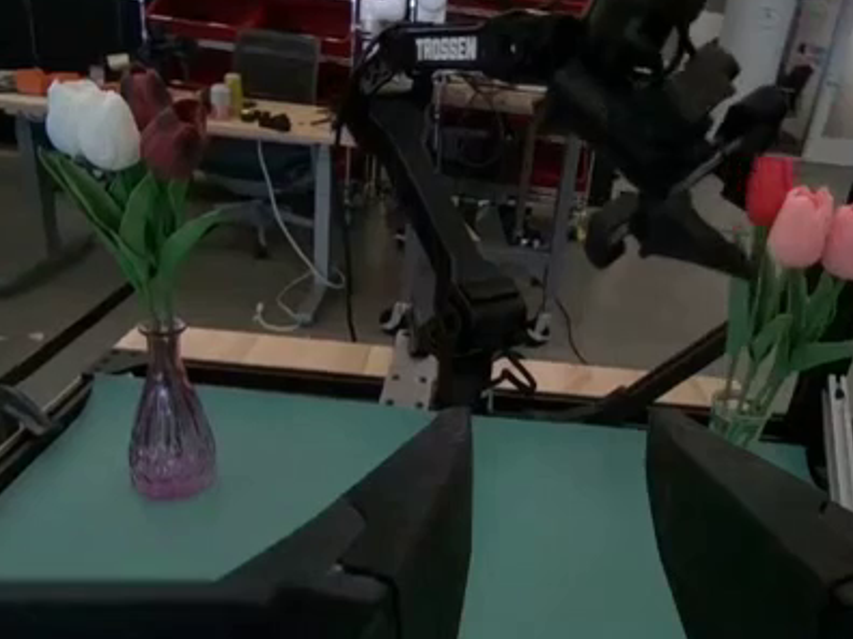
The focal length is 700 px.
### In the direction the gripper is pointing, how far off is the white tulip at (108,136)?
0.336 m in the pointing direction.

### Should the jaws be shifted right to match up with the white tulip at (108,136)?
nope

